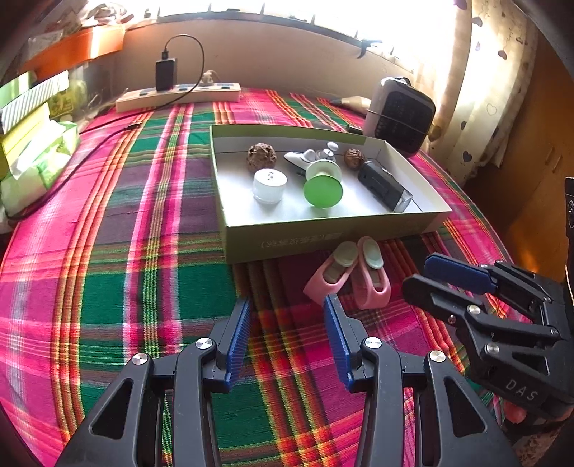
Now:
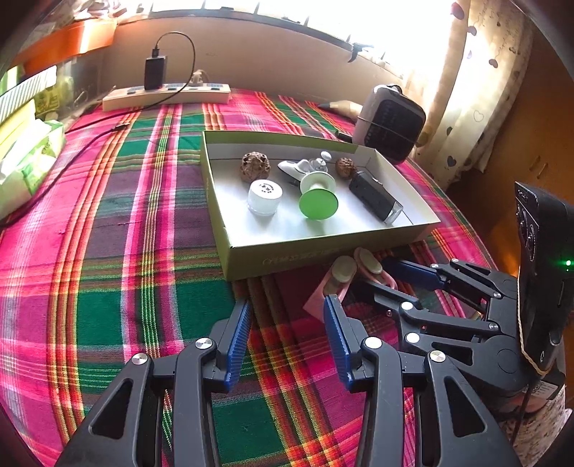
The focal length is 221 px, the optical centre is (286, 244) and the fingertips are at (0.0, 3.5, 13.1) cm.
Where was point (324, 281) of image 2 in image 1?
[324, 265]
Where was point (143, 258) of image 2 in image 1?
[149, 243]
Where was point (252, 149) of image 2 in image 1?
[258, 141]
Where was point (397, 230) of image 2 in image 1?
[405, 216]
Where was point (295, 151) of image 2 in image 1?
[303, 143]
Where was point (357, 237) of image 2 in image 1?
[362, 221]
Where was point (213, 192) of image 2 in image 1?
[216, 178]
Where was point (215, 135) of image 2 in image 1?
[222, 129]
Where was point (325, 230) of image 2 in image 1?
[329, 216]
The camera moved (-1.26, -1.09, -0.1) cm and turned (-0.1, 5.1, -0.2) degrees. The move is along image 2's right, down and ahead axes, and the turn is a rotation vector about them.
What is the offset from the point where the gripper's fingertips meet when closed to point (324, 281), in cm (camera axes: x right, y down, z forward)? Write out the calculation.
In image 1: (324, 265)
Lens distortion: small
Without the rotation = (324, 265) rotated by (0.1, -5.1, 0.2) degrees = (304, 264)
Shift in x = 304 - 324 = -20 px
Pixels from centre = 304 - 286 = 18 px
Depth = (focal length × move right - pixels from centre × move ahead) / shift = (221 × (-1.26) - 18 × (-0.1)) / (-20) = (-278.46 - (-1.8)) / (-20) = -276.66 / (-20) = 13.8 cm
Right of the camera = (x - centre x) × depth / focal length = (324 - 286) × 13.8 / 221 = 2.4 cm
Down from the camera = (y - centre y) × depth / focal length = (281 - 244) × 13.8 / 221 = 2.3 cm
Offset = (right, down, depth) - fingertips = (2.4, 2.3, 13.8) - (0.0, 3.5, 13.1) = (2.4, -1.2, 0.7) cm
Would closing now pinch that exact spot? maybe
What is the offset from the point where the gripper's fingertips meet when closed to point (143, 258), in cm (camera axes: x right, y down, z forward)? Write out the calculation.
In image 1: (149, 243)
Lens distortion: significant, but it mostly cancels in the depth
Without the rotation = (149, 243) rotated by (0.1, -5.1, 0.2) degrees = (120, 242)
Shift in x = 120 - 143 = -23 px
Pixels from centre = 120 - 286 = -166 px
Depth = (focal length × move right - pixels from centre × move ahead) / shift = (221 × (-1.26) - (-166) × (-0.1)) / (-23) = (-278.46 - 16.6) / (-23) = -295.06 / (-23) = 12.8 cm
Right of the camera ≈ -9.7 cm
Down from the camera ≈ 0.9 cm
Offset = (right, down, depth) - fingertips = (-9.7, 0.9, 12.8) - (0.0, 3.5, 13.1) = (-9.7, -2.6, -0.3) cm
Would closing now pinch that exact spot? no
